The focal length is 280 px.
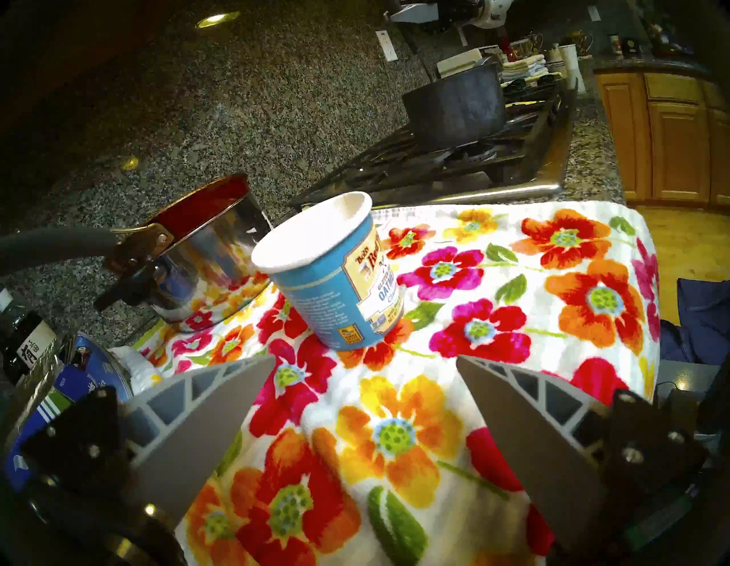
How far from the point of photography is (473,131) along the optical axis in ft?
1.213

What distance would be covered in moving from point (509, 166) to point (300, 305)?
26.7 cm

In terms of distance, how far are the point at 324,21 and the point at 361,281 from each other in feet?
2.991

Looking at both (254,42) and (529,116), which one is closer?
(529,116)

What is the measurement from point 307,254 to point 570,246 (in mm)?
175

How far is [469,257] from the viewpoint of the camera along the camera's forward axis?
0.218 metres

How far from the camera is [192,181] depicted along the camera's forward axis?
1.648 feet

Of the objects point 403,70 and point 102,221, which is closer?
point 102,221

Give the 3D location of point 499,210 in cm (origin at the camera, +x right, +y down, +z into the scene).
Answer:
(12.3, -6.7, 24.5)

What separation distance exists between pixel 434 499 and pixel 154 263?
297 millimetres

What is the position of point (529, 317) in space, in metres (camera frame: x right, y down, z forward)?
(0.093, 0.019, 0.150)

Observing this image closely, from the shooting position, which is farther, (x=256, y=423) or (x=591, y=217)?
(x=591, y=217)

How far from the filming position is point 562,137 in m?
0.342

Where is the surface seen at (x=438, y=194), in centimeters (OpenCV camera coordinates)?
(9.1, -11.0, 33.6)

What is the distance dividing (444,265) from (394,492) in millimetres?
164

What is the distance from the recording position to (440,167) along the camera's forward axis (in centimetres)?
39.3

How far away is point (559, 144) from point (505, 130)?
0.265 feet

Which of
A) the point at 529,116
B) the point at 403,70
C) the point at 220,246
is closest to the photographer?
the point at 220,246

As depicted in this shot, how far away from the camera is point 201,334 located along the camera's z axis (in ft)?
0.997

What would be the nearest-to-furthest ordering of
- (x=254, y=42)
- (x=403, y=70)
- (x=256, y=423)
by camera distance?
(x=256, y=423) < (x=254, y=42) < (x=403, y=70)

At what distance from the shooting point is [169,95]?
44.4 centimetres

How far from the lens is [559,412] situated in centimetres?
6.7

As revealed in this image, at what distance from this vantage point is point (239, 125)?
55.7 centimetres
